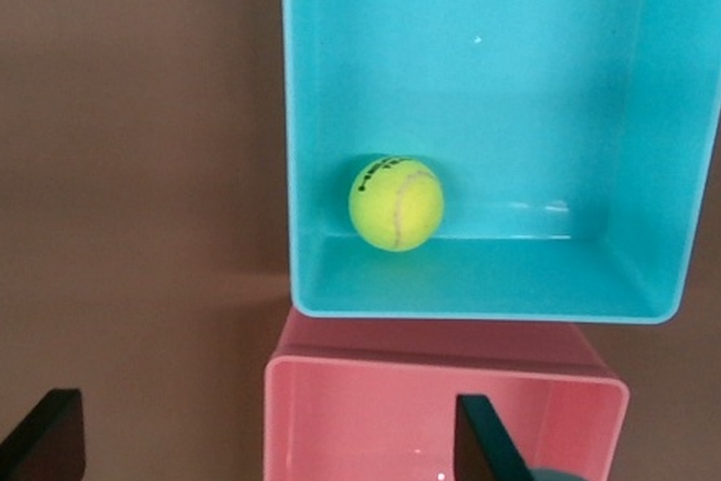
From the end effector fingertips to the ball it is 269 mm.
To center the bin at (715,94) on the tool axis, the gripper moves 235 mm right and 84 mm up.
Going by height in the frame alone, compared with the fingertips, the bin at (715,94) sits higher.
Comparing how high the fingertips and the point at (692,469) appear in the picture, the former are higher.
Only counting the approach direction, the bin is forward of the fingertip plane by 194 mm.
